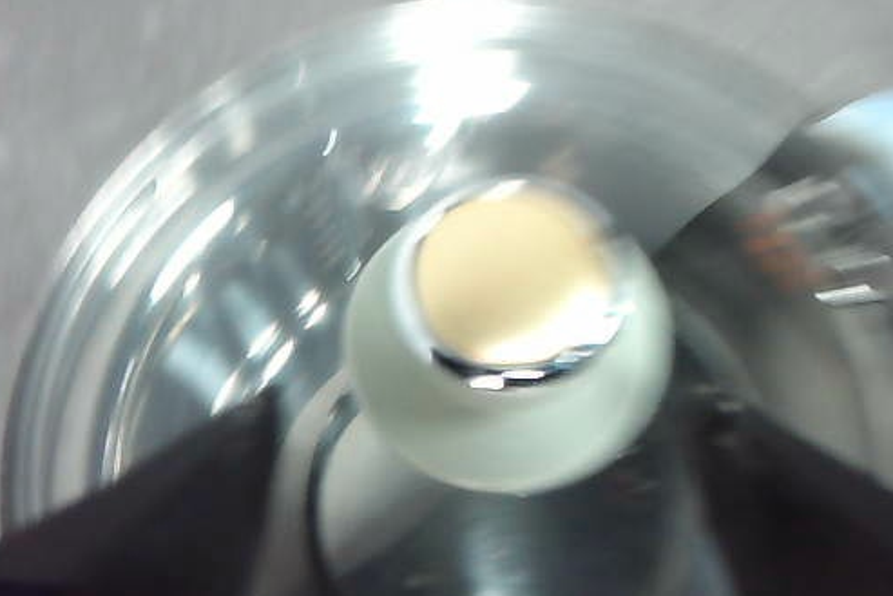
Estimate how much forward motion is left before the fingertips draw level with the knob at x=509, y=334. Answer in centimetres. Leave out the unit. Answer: 3.8
